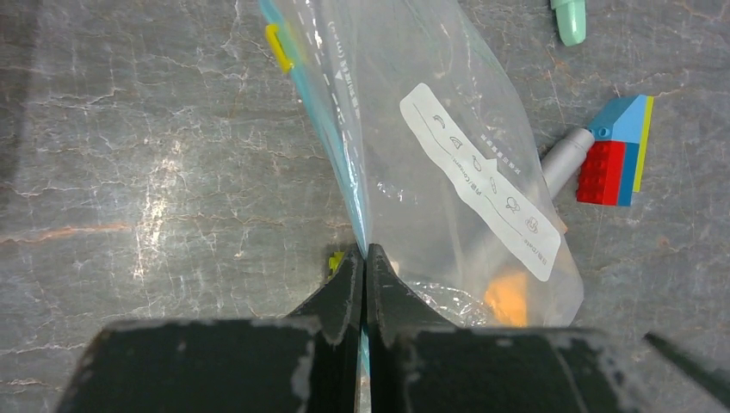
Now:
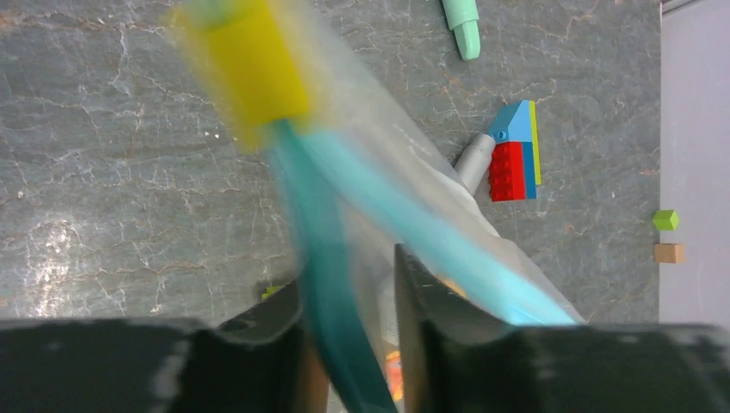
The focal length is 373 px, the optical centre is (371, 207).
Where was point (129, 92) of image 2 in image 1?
[237, 56]
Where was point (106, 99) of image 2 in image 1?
[217, 61]
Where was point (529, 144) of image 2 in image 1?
[635, 145]
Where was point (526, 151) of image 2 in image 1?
[629, 152]
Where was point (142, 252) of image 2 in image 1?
[233, 203]
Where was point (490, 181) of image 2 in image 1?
[579, 180]
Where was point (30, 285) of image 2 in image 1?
[147, 217]
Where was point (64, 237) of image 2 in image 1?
[174, 182]
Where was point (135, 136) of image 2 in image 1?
[238, 98]
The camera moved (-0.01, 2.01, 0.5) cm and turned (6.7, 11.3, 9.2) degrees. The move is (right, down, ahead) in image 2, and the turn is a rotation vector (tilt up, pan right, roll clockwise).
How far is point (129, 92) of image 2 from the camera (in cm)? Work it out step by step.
Same point in image 1: (237, 56)
Lens distortion: small
Without the rotation = (237, 56) rotated by (-6.7, -11.3, -9.2) degrees = (132, 123)
Shift in y = 123 - 92 = 31 px
Pixels from centre = 123 - 207 = -84 px
Depth = (focal length * move down - pixels from centre * move ahead) / shift = (373 * 2.01 - (-84) * 0.5) / 31 = (749.73 - (-42)) / 31 = 791.73 / 31 = 25.5 cm
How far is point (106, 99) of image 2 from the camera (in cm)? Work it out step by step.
Same point in image 1: (217, 61)
Lens distortion: small
Without the rotation = (217, 61) rotated by (-6.7, -11.3, -9.2) degrees = (109, 130)
Shift in y = 130 - 99 = 31 px
Pixels from centre = 130 - 207 = -77 px
Depth = (focal length * move down - pixels from centre * move ahead) / shift = (373 * 2.01 - (-77) * 0.5) / 31 = (749.73 - (-38.5)) / 31 = 788.23 / 31 = 25.4 cm
